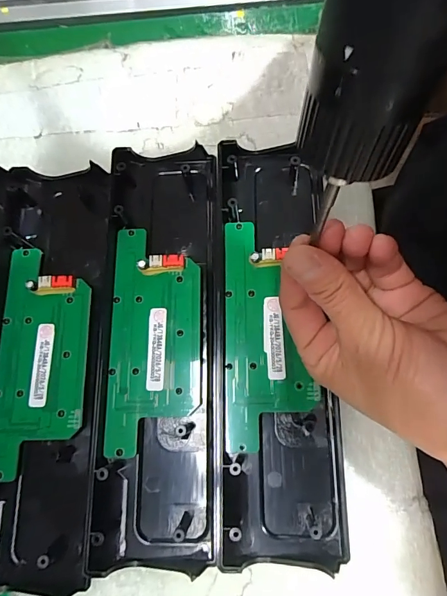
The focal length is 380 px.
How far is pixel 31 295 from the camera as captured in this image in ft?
0.80

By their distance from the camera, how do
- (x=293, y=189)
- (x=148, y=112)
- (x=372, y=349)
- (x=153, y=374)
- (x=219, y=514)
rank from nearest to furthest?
(x=372, y=349) → (x=219, y=514) → (x=153, y=374) → (x=293, y=189) → (x=148, y=112)

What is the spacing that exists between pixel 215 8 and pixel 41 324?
0.28 meters

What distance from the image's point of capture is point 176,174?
268 mm

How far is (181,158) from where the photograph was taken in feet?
0.88

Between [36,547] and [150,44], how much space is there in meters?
0.35

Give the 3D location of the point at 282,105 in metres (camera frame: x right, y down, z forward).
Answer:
(0.043, -0.140, 0.278)

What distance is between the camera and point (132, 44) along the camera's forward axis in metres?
0.30

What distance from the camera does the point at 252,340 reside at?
0.23 m

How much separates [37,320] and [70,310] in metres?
0.02

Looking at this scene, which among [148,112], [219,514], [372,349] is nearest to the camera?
[372,349]

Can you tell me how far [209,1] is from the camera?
317 millimetres

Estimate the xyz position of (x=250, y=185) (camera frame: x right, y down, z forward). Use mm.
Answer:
(18, -77, 262)

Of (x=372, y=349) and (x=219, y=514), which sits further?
(x=219, y=514)

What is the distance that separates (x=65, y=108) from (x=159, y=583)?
31.6 cm

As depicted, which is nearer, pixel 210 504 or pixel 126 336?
pixel 210 504

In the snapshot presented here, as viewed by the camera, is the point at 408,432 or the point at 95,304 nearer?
the point at 408,432

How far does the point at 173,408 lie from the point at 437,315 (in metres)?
0.15

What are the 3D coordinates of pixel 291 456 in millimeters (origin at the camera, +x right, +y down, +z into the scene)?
(39, 90, 217)

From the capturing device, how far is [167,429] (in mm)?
225

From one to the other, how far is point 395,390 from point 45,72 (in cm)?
32.7

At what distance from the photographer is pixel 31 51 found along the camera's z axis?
315 mm

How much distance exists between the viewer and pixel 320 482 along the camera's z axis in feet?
0.70
